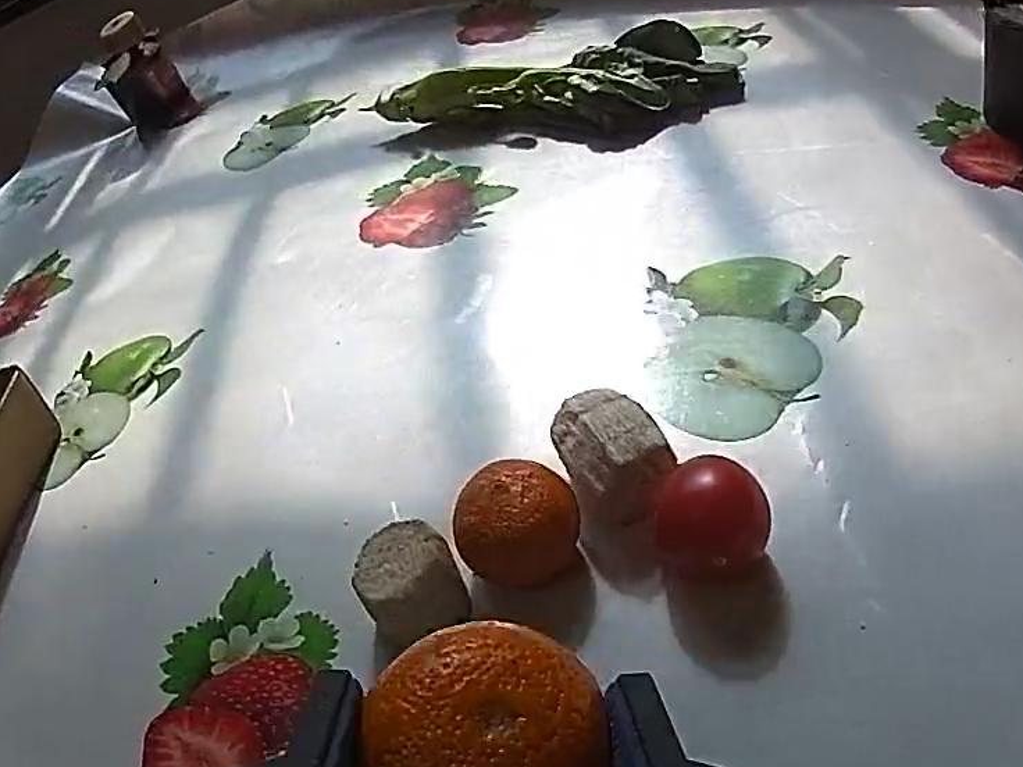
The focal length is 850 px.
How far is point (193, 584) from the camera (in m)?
0.261
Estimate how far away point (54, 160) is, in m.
0.632
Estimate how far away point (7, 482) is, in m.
0.308
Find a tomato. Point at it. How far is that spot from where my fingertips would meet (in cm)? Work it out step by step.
Where the fingertips would meet: pixel (481, 706), depth ≈ 12.9 cm
Tomato: pixel (712, 514), depth ≈ 19.9 cm
Forward = object depth − fingertip depth = 19.9 − 12.9 = 7.0 cm
Right of the fingertips ≈ 5.6 cm
Down from the fingertips ≈ -2.6 cm
Straight-line distance = √(forward² + right² + down²) = √(7.0² + 5.6² + (-2.6)²) = 9.3 cm
